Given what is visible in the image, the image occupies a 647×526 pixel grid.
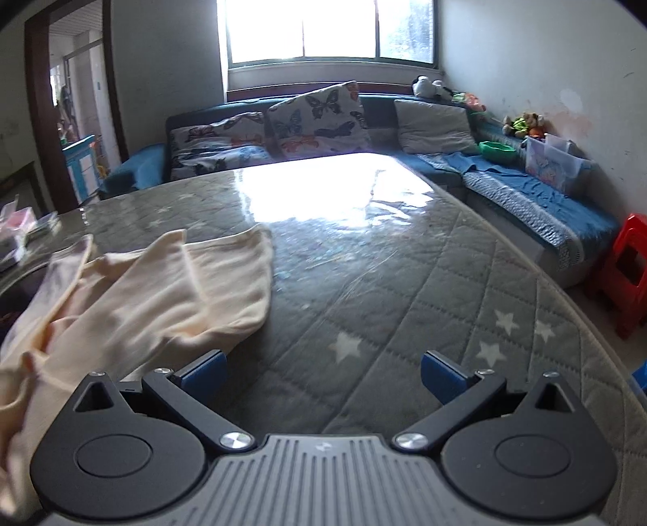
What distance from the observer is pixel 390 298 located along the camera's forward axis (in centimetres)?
22.3

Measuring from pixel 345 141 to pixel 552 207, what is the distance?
124.8 centimetres

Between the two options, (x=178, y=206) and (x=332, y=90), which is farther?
(x=332, y=90)

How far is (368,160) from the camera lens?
0.511 meters

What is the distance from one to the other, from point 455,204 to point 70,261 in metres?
0.504

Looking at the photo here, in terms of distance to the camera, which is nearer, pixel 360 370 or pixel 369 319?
pixel 360 370

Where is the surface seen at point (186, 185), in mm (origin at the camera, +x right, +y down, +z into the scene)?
(-236, -164, 457)

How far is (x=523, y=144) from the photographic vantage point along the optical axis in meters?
1.443

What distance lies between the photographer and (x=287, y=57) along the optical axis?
6.771 ft

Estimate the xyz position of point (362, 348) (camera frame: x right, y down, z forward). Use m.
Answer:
(0.025, 0.042, 0.187)

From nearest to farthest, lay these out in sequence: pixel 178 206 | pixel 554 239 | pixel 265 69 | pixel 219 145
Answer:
pixel 178 206
pixel 554 239
pixel 219 145
pixel 265 69

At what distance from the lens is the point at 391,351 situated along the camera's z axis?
0.603 ft

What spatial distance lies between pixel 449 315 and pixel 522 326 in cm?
6.2

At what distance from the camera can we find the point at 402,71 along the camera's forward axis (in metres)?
2.196

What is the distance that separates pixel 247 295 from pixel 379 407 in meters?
0.125

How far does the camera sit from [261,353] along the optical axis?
0.186 metres

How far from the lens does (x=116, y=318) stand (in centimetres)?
17.0

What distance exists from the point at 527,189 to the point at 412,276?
1471 mm

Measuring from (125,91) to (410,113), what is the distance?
1.949m

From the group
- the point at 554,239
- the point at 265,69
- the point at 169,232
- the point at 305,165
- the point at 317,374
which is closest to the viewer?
the point at 317,374

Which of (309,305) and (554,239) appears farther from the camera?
(554,239)

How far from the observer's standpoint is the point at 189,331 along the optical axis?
170mm

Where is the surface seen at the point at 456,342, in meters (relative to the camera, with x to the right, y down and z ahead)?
(0.089, 0.041, 0.185)
